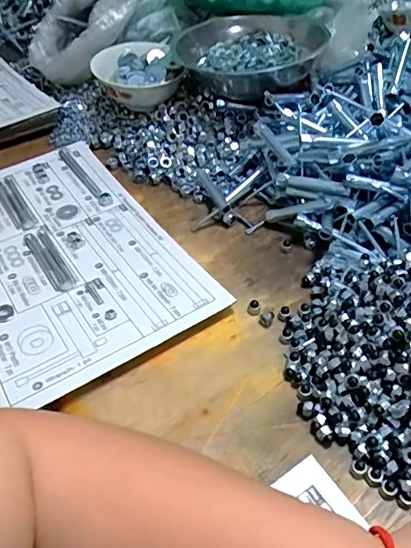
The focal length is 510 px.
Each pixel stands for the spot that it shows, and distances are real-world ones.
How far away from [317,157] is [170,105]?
0.265 meters

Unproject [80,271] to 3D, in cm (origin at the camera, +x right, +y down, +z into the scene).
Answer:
(-14.1, -0.3, 58.2)

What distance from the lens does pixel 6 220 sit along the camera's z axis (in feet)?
2.104

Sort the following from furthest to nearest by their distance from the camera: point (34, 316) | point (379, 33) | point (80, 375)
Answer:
point (379, 33) > point (34, 316) > point (80, 375)

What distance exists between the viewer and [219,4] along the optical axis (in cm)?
78.7

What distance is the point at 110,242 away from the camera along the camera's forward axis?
609mm

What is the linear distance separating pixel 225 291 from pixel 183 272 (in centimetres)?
6.2

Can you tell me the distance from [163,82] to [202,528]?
62.0cm

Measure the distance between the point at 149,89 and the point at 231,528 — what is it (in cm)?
61.7

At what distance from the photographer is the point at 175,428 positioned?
17.45 inches

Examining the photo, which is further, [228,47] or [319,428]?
[228,47]

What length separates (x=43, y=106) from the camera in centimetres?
79.9

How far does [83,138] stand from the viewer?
79.0cm

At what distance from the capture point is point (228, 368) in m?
0.486

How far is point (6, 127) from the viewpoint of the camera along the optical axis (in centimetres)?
76.0

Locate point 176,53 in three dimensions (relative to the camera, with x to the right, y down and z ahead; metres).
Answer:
(-0.043, -0.327, 0.752)

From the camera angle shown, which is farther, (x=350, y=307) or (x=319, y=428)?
(x=350, y=307)

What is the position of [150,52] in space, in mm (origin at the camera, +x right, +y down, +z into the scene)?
(-84, -340, 779)

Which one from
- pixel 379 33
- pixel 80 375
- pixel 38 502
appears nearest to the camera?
pixel 38 502

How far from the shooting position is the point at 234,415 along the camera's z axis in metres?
0.449

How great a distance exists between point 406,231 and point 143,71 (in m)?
0.477

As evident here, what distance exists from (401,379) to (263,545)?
19.6 centimetres

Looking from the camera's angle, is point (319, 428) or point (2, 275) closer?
point (319, 428)
